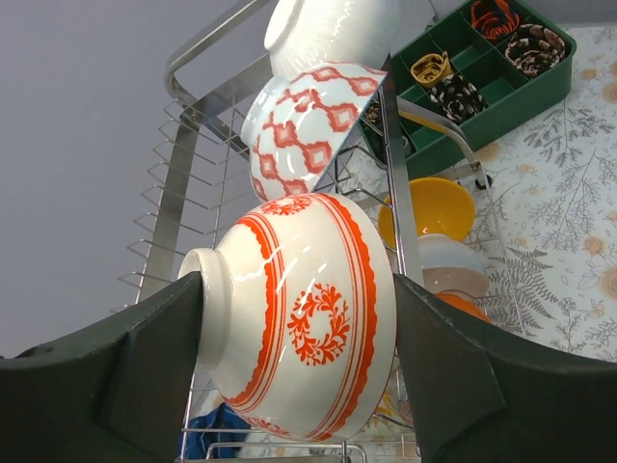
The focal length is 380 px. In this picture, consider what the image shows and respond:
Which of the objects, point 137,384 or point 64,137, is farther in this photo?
point 64,137

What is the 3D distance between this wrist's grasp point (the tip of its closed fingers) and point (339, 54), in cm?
17.7

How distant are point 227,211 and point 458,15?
1.728 feet

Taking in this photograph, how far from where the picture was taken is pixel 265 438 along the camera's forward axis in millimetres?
624

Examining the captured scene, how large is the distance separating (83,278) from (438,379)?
57.4 cm

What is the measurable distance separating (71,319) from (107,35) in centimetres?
39.9

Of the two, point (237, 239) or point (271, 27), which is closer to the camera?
point (237, 239)

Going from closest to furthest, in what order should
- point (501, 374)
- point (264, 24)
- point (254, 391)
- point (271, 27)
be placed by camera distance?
point (501, 374)
point (254, 391)
point (271, 27)
point (264, 24)

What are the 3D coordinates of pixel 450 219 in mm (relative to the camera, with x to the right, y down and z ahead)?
(205, -21, 516)

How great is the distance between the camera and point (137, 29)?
492 mm

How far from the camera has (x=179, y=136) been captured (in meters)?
0.435

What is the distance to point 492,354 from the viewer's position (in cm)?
7.1

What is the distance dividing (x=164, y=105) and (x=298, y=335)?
0.510 metres

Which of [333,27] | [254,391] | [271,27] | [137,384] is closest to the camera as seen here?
[137,384]

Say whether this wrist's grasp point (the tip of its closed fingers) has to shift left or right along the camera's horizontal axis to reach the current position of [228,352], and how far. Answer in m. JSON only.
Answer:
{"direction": "left", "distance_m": 0.024}

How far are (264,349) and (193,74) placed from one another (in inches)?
20.77

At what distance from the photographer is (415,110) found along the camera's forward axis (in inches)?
17.75

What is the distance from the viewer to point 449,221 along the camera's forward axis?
1.696 ft

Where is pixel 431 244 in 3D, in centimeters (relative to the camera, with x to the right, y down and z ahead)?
(15.3, 1.1, 44.1)

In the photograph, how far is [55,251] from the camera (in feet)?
1.686

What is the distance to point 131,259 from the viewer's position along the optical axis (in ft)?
1.920

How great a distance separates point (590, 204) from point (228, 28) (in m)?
0.489

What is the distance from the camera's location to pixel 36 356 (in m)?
0.067

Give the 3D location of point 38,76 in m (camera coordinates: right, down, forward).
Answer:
(-0.314, -0.189, 0.446)

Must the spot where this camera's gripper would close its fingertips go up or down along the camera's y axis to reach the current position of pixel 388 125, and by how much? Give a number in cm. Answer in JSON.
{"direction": "up", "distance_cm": 9.5}

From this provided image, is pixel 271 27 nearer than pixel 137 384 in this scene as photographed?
No

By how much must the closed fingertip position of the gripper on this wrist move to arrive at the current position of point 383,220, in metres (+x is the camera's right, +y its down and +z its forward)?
(0.113, -0.038, 0.366)
